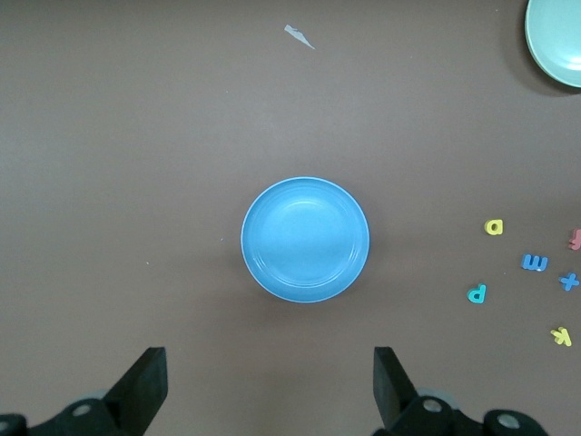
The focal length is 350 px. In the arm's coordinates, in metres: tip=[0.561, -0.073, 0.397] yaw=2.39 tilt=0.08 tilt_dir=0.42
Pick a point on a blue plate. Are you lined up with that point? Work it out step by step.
Blue plate: pixel (305, 231)
Spot straight below the gripper: (294, 221)
Error right in the picture ~ 0.017 m
Error up in the picture ~ -0.017 m
Picture right, in the arm's axes = (cos(yaw), sin(yaw)) = (cos(2.39), sin(2.39)) = (-0.731, 0.683)
Picture up, in the arm's axes = (-sin(yaw), cos(yaw)) = (-0.683, -0.731)
Move = error right * picture right + error up * picture up = 0.017 * (-0.731, 0.683) + (-0.017) * (-0.683, -0.731) = (-0.001, 0.024) m
Target = tip + move = (0.561, -0.073) + (-0.001, 0.024) = (0.560, -0.049) m
Distance to move = sqrt((-0.001)**2 + 0.024**2) = 0.024 m
Lined up (within 0.02 m)? 0.024 >= 0.02, so no
